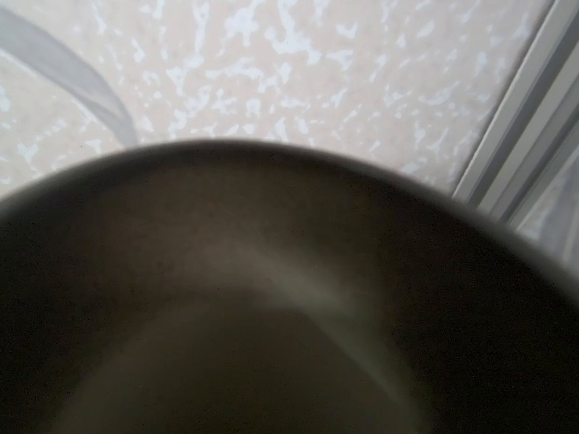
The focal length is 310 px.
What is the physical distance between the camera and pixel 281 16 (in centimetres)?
16.3

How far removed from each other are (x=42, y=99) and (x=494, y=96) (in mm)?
269

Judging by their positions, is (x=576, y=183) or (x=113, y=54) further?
(x=576, y=183)

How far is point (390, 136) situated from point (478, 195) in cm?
7.6

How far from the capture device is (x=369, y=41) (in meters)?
0.184

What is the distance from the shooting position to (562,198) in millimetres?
228

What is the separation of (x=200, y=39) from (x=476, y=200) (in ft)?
0.689

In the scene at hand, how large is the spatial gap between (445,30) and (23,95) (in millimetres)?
230

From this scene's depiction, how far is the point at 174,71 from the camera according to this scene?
0.526 ft

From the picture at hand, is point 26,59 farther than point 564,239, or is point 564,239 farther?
point 564,239

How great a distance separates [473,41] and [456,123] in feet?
0.156

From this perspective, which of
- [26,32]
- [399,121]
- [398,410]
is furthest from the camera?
[399,121]

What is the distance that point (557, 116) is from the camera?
210 mm

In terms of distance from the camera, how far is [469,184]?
0.249 m

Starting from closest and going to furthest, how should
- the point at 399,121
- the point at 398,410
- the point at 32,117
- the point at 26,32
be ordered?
the point at 398,410 < the point at 26,32 < the point at 32,117 < the point at 399,121

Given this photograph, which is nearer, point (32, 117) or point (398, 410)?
point (398, 410)

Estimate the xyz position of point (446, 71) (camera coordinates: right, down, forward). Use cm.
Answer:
(8.9, -8.0, 20.9)

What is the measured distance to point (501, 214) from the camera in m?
0.250

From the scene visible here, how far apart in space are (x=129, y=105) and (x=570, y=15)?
23.2 centimetres

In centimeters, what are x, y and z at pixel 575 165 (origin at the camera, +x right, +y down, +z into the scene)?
(16.1, -2.8, 22.1)

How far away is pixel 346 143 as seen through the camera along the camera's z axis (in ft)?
0.720

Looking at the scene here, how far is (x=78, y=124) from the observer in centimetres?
15.9

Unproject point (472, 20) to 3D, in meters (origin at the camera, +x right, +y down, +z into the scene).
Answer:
(0.095, -0.099, 0.195)
